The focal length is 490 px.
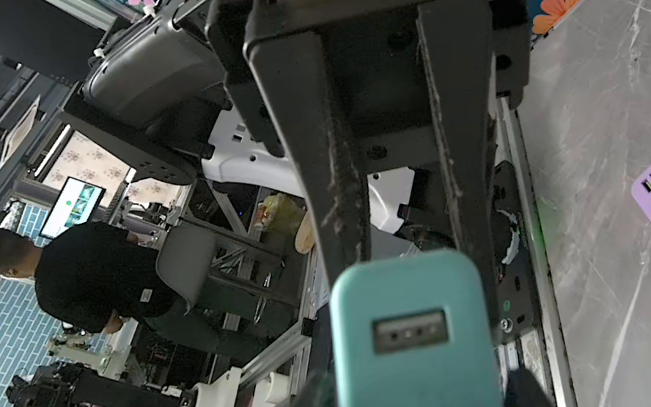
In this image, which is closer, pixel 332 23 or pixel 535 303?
pixel 332 23

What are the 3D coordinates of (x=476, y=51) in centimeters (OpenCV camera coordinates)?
(4.2, -3.9, 12.6)

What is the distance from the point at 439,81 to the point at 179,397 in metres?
1.24

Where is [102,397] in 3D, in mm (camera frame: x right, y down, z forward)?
(-434, 349, 1159)

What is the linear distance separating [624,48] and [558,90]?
0.304 ft

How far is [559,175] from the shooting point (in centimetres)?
51.8

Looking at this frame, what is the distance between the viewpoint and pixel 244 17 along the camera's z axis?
0.15 meters

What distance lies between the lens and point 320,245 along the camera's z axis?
5.17 inches

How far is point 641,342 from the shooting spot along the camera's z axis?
15.08 inches

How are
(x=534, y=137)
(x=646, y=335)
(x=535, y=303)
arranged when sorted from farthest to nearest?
(x=534, y=137)
(x=535, y=303)
(x=646, y=335)

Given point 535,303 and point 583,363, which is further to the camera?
point 535,303

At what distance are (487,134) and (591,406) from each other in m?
0.37

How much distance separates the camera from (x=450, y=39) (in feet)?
0.42

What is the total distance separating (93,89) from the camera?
1.234ft

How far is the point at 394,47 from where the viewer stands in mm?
140

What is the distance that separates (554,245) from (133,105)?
16.13 inches

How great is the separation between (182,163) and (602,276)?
38.8cm

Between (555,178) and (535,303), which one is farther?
(555,178)

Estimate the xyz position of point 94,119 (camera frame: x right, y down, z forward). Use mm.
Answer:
(-170, -63, 400)

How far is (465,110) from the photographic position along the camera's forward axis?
12.7 cm

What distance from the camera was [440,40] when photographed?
0.13m

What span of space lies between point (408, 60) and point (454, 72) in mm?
19

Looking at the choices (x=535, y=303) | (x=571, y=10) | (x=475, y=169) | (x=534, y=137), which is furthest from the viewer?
(x=571, y=10)
